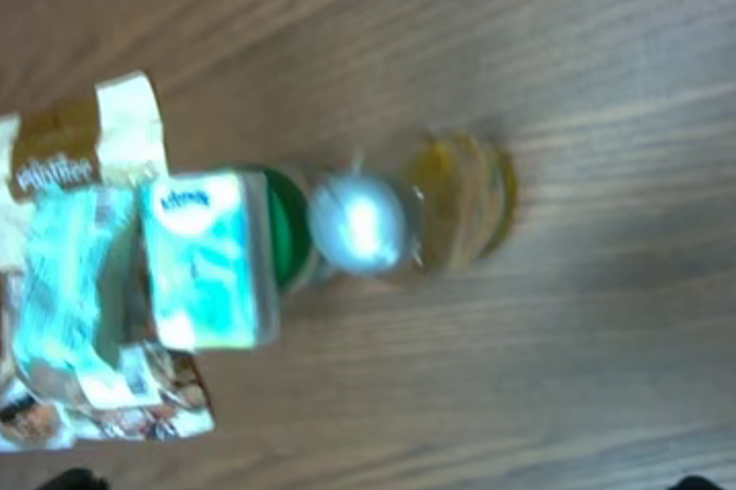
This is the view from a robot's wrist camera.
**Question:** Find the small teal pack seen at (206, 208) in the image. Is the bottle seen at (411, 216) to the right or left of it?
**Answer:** right

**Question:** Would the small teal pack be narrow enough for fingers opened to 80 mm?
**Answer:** yes

